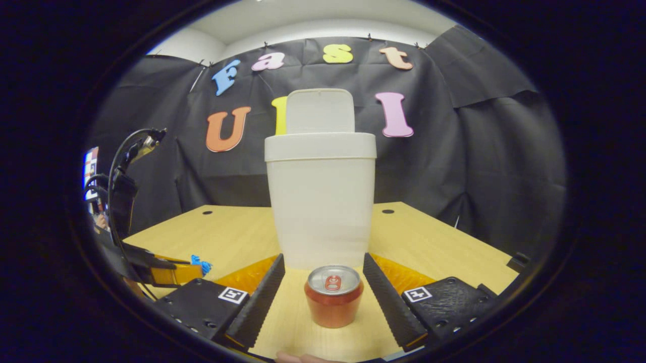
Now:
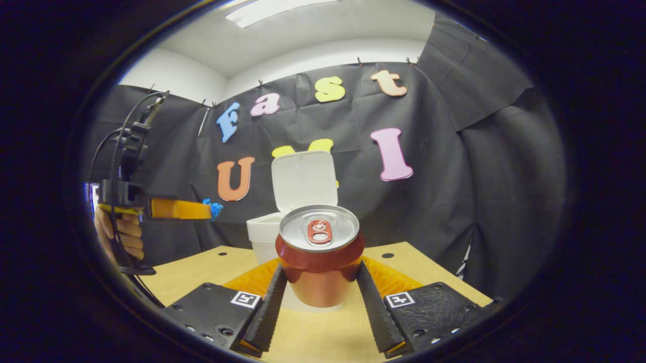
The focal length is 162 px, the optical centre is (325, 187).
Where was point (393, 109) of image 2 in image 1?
[398, 78]
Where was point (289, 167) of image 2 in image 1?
[308, 100]
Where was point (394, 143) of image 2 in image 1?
[397, 105]
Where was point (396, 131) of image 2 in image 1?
[400, 96]
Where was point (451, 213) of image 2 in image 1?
[445, 178]
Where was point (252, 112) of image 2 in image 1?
[254, 67]
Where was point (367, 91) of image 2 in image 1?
[374, 60]
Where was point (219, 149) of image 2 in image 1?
[212, 102]
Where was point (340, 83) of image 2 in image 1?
[348, 50]
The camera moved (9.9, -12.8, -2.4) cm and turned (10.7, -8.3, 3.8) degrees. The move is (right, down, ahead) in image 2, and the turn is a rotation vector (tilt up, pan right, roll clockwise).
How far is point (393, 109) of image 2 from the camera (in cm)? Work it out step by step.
Match in image 1: (398, 78)
Lens distortion: too large to triangulate
Estimated depth ≈ 71.8 cm
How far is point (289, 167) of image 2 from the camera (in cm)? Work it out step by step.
Match in image 1: (308, 100)
Lens distortion: too large to triangulate
Estimated depth ≈ 45.8 cm
